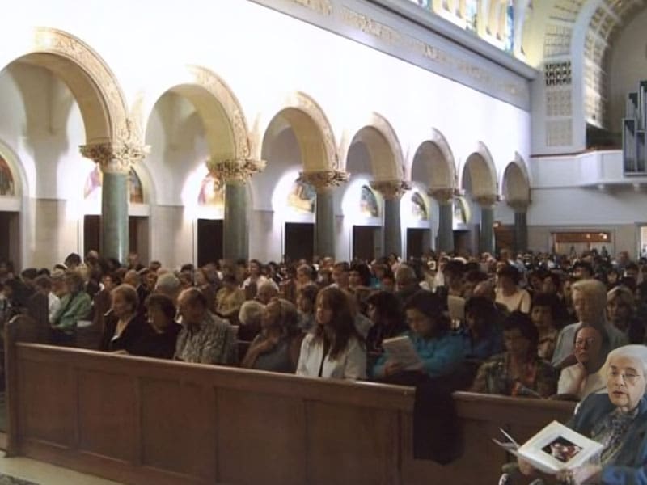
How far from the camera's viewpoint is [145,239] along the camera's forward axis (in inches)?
703

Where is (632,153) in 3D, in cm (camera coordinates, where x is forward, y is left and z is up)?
(2630, -1005, 291)

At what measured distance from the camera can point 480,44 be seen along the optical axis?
23703 millimetres

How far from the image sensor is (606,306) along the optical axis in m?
5.77

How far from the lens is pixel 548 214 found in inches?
1128

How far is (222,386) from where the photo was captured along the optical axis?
17.3 feet

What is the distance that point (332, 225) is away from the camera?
1809cm

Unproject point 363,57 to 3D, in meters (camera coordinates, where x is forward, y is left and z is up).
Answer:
(18.52, -0.92, 4.24)

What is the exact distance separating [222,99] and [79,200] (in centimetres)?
403

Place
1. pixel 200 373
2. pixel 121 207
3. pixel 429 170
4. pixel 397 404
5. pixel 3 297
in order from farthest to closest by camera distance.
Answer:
pixel 429 170
pixel 121 207
pixel 3 297
pixel 200 373
pixel 397 404

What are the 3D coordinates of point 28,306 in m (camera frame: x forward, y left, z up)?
(7.42, 2.71, -0.59)

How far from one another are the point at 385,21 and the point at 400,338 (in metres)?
16.0

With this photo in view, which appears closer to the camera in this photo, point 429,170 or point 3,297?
point 3,297

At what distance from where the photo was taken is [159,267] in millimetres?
12414

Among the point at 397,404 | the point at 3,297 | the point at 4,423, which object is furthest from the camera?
the point at 3,297

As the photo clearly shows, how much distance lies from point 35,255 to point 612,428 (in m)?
13.9

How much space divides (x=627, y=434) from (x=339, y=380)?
187cm

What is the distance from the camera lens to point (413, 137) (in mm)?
20719

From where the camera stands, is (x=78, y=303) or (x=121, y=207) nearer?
(x=78, y=303)

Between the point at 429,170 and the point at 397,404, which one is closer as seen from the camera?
the point at 397,404

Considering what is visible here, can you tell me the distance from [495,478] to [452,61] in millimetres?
19552

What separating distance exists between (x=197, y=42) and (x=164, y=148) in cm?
479

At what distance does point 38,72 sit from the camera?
15602 millimetres
